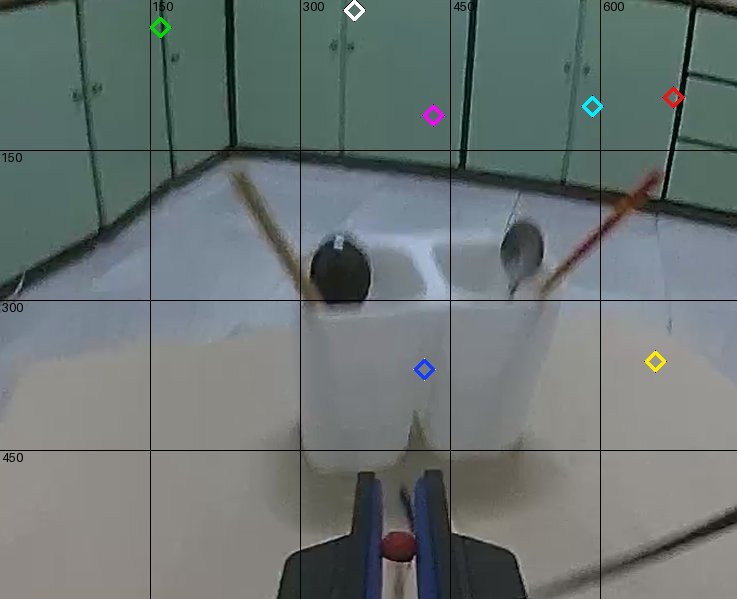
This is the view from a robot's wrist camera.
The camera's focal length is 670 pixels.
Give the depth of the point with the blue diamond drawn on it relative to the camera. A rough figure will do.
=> 0.4 meters
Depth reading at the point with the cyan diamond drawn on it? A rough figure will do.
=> 2.1 meters
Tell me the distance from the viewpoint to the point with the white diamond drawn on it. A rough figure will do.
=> 2.2 meters
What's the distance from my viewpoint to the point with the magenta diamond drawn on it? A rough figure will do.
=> 2.3 meters
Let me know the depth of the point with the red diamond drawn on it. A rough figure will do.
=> 2.0 meters
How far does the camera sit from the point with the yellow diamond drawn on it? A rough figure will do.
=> 0.5 meters
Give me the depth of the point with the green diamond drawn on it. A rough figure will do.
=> 2.0 meters
